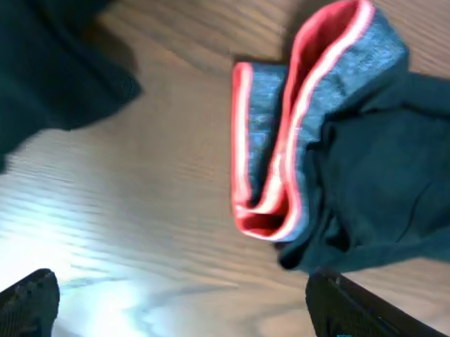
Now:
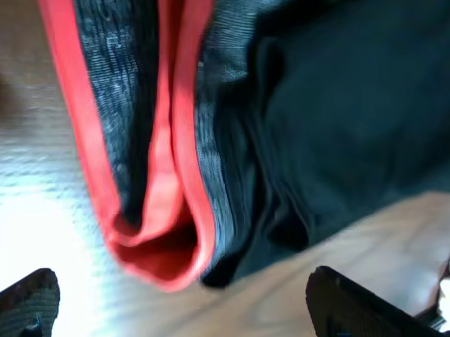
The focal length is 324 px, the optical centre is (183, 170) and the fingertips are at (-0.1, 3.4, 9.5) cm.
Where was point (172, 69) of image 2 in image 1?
[286, 129]
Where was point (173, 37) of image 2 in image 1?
[288, 116]
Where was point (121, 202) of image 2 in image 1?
[249, 193]
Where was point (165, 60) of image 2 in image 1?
[283, 124]
